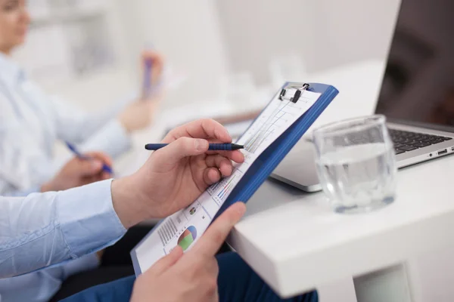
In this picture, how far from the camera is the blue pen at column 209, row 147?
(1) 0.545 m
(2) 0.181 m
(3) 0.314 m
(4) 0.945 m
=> (4) 0.945 m
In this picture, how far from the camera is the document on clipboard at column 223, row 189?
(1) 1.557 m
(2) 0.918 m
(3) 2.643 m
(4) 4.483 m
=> (2) 0.918 m
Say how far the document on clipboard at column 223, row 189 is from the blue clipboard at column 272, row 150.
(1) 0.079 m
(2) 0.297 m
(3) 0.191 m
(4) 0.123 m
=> (1) 0.079 m
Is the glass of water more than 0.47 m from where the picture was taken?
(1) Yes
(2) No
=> (1) Yes
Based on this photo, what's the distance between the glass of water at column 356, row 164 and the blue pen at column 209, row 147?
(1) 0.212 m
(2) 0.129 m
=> (1) 0.212 m
